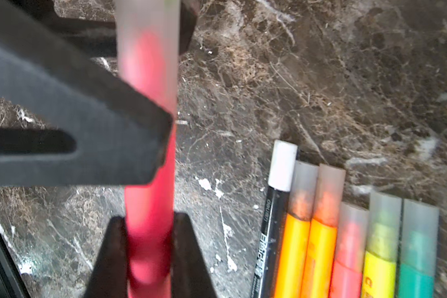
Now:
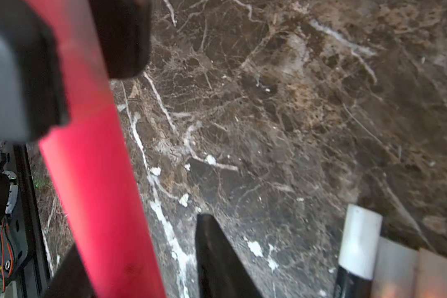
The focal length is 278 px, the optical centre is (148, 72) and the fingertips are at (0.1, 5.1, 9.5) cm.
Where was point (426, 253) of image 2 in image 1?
[323, 166]
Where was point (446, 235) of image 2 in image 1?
[335, 152]
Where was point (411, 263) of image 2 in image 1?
[314, 175]
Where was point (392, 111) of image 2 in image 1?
[304, 66]
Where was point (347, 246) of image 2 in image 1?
[274, 171]
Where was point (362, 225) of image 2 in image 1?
[284, 154]
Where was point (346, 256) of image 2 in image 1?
[273, 178]
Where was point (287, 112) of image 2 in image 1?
[226, 71]
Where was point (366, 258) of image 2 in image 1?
[287, 177]
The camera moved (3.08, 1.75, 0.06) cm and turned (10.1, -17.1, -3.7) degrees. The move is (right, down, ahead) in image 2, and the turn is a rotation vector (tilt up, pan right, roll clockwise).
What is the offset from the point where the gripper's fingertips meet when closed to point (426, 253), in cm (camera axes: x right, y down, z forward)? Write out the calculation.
In image 1: (323, 166)
Lens distortion: small
With the camera's turn undone = (323, 166) rotated by (-10.1, 17.1, 3.7) degrees = (489, 286)
Parallax in x = 489 - 426 = 63 px
Pixels from centre = 489 - 148 = 341 px
Depth = (focal length * move right - pixels from centre * move ahead) / parallax = (278 * 3.08 - 341 * 0.06) / 63 = (856.24 - 20.46) / 63 = 835.78 / 63 = 13.3 cm
Right of the camera ≈ 13.3 cm
Down from the camera ≈ 8.1 cm
From the fingertips = (right, down, depth) - fingertips = (13.3, 8.1, 13.3) - (0.1, 5.1, 9.5) = (13.2, 3.0, 3.8) cm
Between the fingers? no
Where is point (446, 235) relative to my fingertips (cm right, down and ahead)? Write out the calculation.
In image 1: (335, 152)
Lens distortion: small
With the camera's turn undone = (335, 152) rotated by (-10.1, 17.1, 3.7) degrees = (510, 268)
Parallax in x = 510 - 446 = 64 px
Pixels from centre = 510 - 148 = 362 px
Depth = (focal length * move right - pixels from centre * move ahead) / parallax = (278 * 3.08 - 362 * 0.06) / 64 = (856.24 - 21.72) / 64 = 834.52 / 64 = 13.0 cm
Right of the camera ≈ 14.0 cm
Down from the camera ≈ 7.1 cm
From the fingertips = (right, down, depth) - fingertips = (14.0, 7.1, 13.0) - (0.1, 5.1, 9.5) = (13.9, 2.0, 3.5) cm
Between the fingers? no
